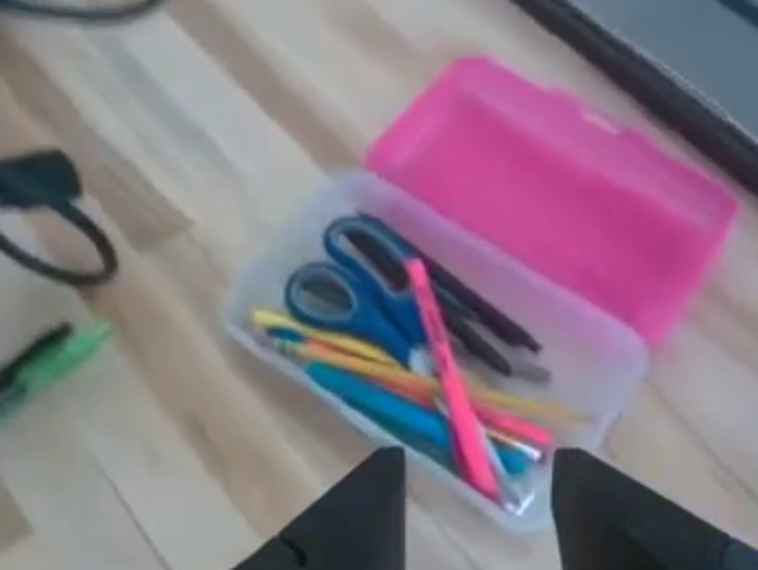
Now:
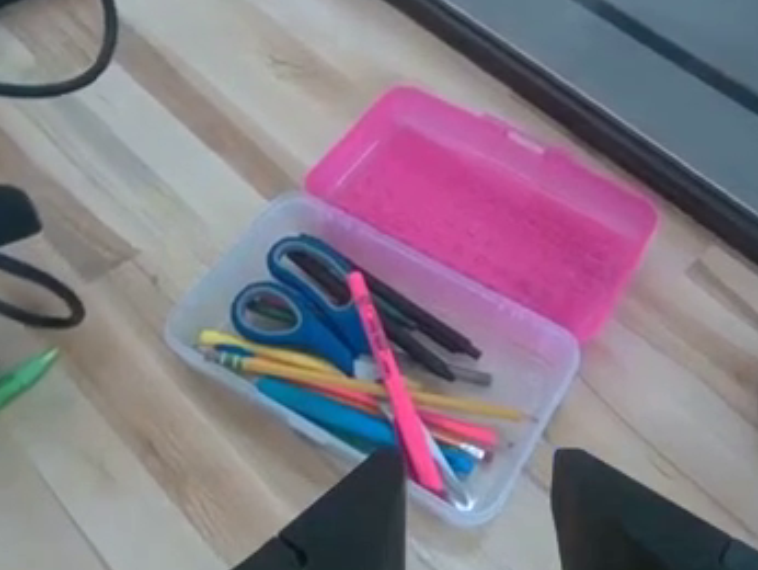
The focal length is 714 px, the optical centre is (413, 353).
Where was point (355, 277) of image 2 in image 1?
[415, 262]
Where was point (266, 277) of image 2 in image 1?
[322, 257]
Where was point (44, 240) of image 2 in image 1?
[98, 204]
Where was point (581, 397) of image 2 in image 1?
[646, 401]
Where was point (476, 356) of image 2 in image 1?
[536, 351]
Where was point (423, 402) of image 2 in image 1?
[480, 398]
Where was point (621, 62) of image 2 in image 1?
[693, 20]
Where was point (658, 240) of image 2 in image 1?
[735, 232]
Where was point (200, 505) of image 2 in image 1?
[248, 491]
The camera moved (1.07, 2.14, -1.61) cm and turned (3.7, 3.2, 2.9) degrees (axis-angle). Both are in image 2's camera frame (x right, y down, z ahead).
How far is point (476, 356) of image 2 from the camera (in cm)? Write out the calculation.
Same point in image 1: (536, 351)
Lens distortion: small
With the camera's turn undone = (536, 351) rotated by (-3.7, -3.2, -2.9) degrees = (496, 392)
Parallax in y = 392 - 356 = 36 px
Pixels from centre = 392 - 353 = 39 px
Depth = (focal length * move down - pixels from centre * move ahead) / parallax = (714 * 2.14 - 39 * (-1.61)) / 36 = (1527.96 - (-62.79)) / 36 = 1590.75 / 36 = 44.2 cm
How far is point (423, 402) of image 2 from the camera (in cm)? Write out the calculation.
Same point in image 1: (480, 398)
Lens distortion: small
With the camera's turn undone = (480, 398) rotated by (-3.7, -3.2, -2.9) degrees = (444, 442)
Parallax in y = 442 - 402 = 40 px
Pixels from centre = 442 - 353 = 89 px
Depth = (focal length * move down - pixels from centre * move ahead) / parallax = (714 * 2.14 - 89 * (-1.61)) / 40 = (1527.96 - (-143.29)) / 40 = 1671.25 / 40 = 41.8 cm
